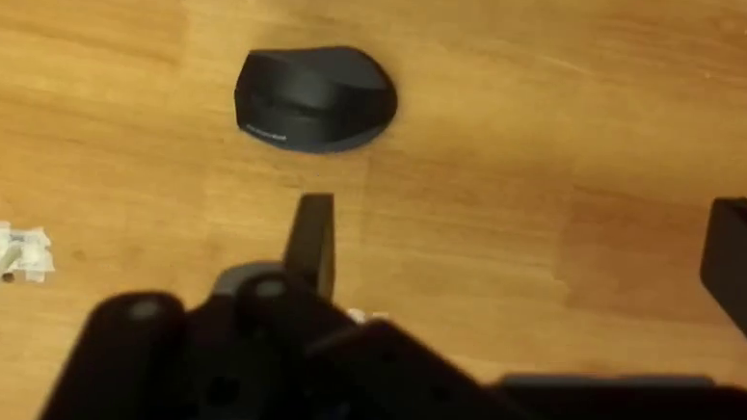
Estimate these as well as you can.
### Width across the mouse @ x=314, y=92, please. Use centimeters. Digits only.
6.5

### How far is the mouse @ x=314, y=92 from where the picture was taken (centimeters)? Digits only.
43.3

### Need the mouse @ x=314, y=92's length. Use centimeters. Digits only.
10.1

